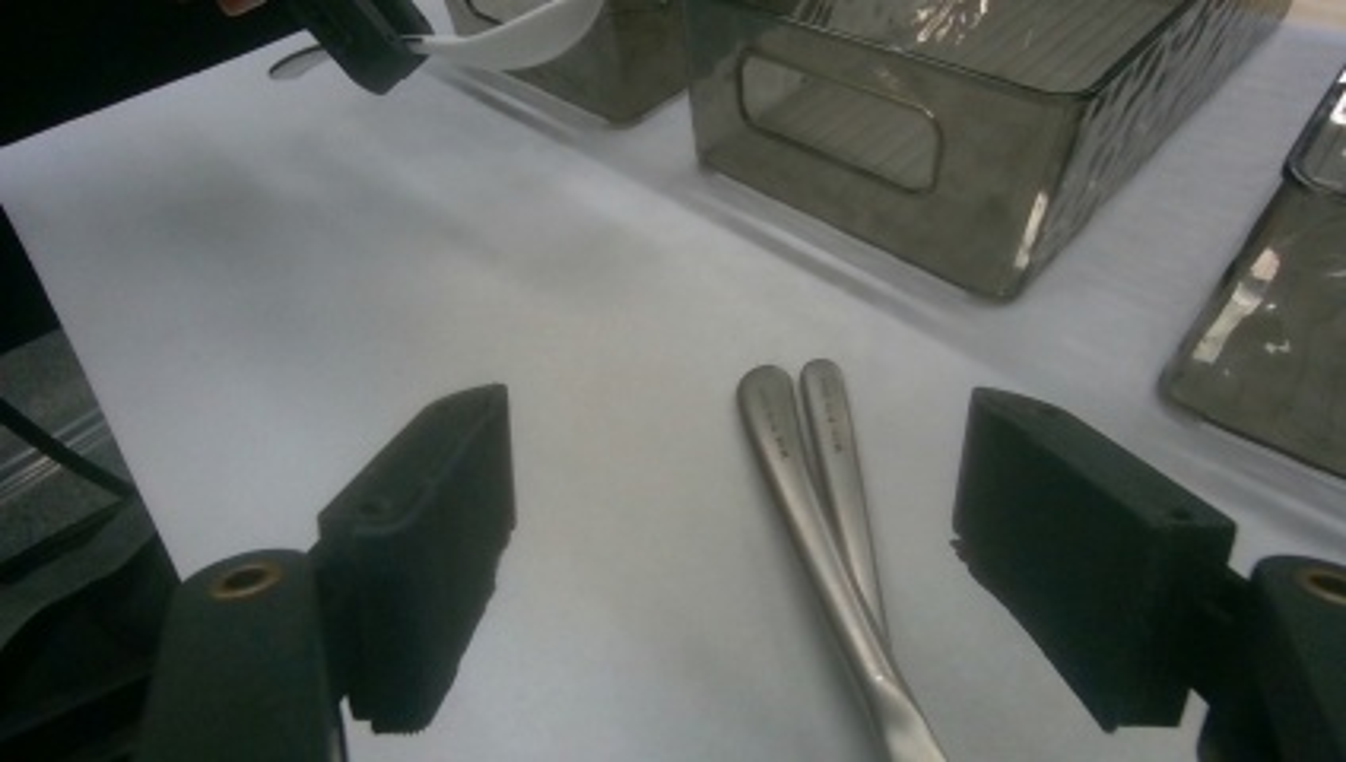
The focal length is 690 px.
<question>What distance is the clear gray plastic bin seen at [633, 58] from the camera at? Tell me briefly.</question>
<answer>It's roughly 31.5 cm from the lens.</answer>
